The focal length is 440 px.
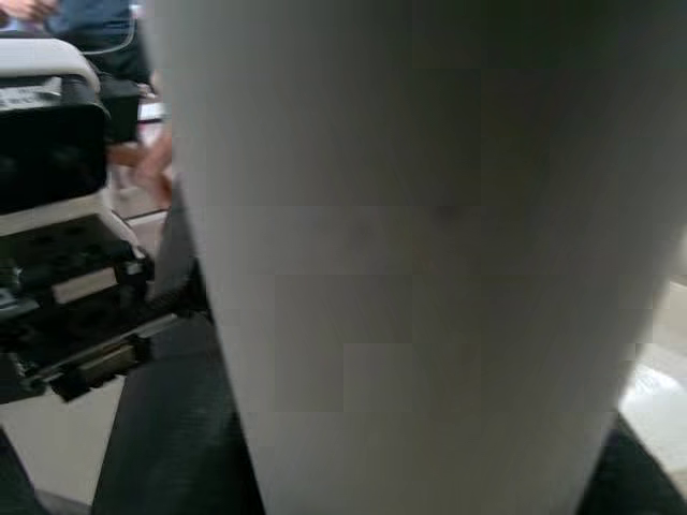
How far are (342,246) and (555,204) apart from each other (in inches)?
0.85

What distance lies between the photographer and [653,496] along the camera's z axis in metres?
0.062

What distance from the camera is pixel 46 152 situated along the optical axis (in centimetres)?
13.1

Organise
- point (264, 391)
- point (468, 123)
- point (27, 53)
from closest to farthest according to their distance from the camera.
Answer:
point (468, 123) → point (264, 391) → point (27, 53)

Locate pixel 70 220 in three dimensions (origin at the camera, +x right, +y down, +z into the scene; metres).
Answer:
(-0.091, -0.011, 0.144)

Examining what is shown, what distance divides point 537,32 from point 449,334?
30 mm

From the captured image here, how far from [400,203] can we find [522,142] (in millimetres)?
12

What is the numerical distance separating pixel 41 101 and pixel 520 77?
0.137 meters

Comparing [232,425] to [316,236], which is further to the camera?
[232,425]

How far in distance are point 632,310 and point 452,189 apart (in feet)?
0.095

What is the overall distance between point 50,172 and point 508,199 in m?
0.144

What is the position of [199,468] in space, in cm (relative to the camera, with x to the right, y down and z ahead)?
(-2.1, 3.1, 6.3)

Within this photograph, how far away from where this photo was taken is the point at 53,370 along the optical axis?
14.4cm

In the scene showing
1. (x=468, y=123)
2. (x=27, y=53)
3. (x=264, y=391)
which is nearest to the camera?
(x=468, y=123)

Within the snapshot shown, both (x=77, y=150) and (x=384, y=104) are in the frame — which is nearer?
(x=384, y=104)

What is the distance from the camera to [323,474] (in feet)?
0.207

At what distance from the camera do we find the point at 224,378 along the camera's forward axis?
0.074m

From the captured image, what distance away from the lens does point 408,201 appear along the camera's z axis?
0.141 ft

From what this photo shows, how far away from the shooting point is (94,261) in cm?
14.1

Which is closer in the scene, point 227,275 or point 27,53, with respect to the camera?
point 227,275

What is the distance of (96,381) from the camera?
165 mm

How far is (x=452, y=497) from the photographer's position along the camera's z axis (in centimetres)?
6.1

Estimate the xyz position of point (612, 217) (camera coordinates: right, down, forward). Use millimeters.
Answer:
(27, -4, 44)
